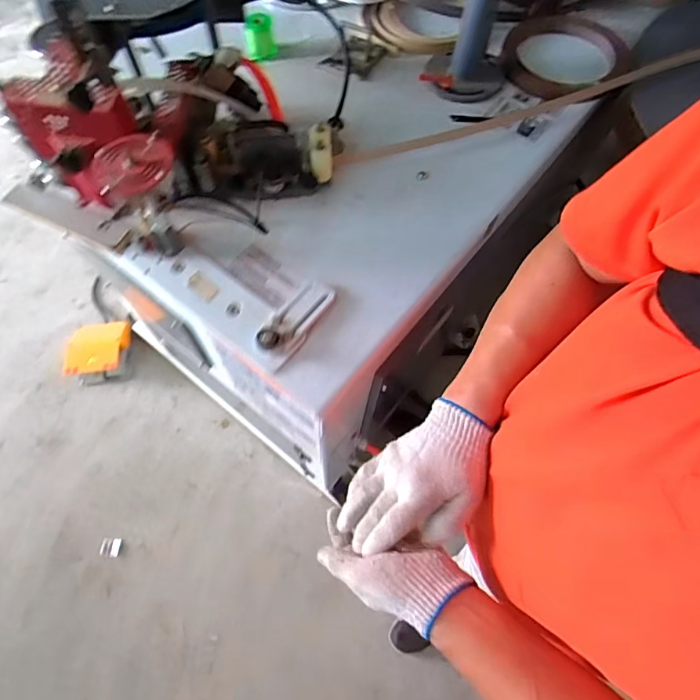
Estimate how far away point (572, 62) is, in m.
0.89
